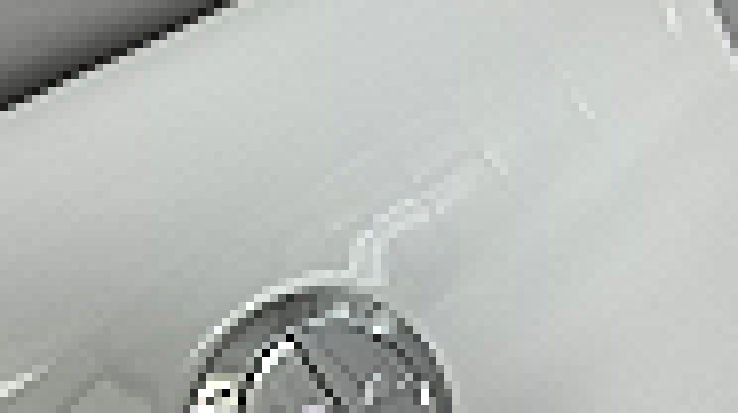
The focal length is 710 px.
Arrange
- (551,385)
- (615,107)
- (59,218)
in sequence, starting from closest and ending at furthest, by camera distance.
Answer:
(59,218) → (551,385) → (615,107)

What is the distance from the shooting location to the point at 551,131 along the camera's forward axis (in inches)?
8.02

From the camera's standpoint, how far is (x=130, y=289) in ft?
0.482

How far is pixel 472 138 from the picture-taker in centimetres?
19.1

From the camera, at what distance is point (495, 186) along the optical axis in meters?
0.190

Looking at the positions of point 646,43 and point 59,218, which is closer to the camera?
point 59,218

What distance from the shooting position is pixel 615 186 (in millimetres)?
209

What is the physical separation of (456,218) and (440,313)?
0.086ft

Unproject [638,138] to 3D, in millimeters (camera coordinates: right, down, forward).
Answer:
(83, -21, 219)

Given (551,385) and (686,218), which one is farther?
(686,218)

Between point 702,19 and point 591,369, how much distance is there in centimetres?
13.9

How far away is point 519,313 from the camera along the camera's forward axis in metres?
0.180

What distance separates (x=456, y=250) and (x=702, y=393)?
9.1cm

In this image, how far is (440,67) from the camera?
0.193 metres

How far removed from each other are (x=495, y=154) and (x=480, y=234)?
24 millimetres

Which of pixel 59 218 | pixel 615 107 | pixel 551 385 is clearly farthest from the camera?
pixel 615 107

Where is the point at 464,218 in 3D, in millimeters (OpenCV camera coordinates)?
(24, 3, 183)

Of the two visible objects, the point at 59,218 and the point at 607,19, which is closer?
the point at 59,218

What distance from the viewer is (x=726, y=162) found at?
0.777 ft

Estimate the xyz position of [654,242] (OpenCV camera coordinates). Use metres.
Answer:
(0.085, 0.011, 0.210)

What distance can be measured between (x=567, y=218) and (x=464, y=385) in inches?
2.35

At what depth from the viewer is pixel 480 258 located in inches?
7.12

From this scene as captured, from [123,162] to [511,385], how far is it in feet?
0.343
